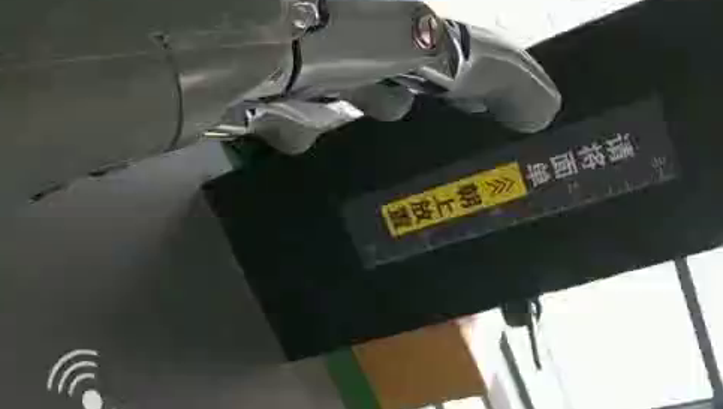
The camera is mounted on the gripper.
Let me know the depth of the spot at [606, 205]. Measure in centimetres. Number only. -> 39.5
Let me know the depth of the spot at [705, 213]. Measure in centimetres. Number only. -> 37.6
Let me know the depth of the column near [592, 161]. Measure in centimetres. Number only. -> 39.0
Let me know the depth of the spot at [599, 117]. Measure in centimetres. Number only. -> 38.2
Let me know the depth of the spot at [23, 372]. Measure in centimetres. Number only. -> 30.7
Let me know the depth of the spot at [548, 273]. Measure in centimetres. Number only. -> 42.1
